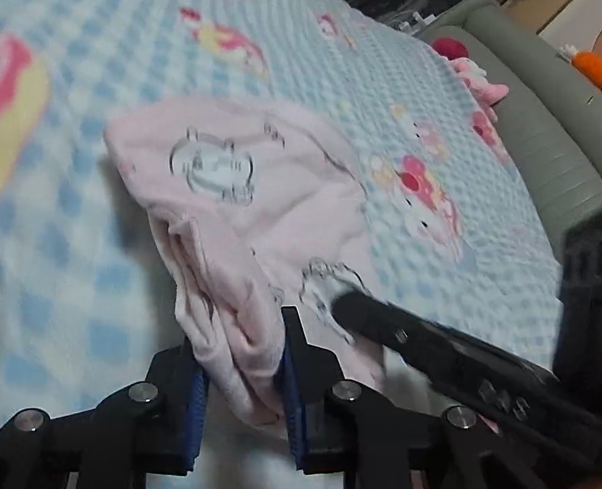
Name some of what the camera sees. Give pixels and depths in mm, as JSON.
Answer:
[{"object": "bed", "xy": [102, 58], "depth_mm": 197}]

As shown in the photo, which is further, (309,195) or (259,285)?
(309,195)

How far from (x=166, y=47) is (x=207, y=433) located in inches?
11.36

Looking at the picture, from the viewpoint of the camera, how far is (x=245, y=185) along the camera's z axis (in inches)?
6.58

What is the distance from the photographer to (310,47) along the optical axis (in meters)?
0.596

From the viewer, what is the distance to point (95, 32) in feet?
0.661

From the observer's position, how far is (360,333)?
171 millimetres

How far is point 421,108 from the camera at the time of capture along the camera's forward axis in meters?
0.814

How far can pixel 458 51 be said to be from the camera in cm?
112.2

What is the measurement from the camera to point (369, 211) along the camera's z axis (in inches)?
14.26

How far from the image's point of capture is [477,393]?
118 mm

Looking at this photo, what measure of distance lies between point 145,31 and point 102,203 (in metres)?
0.205

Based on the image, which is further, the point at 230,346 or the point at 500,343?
the point at 500,343

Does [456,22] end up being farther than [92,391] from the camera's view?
Yes

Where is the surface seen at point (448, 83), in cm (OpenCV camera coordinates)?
(44.7, -45.4, 98.0)

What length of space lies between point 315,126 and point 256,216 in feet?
0.266

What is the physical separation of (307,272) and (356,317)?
0.102 ft

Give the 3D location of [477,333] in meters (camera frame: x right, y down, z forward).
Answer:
(0.180, 0.091, 0.348)
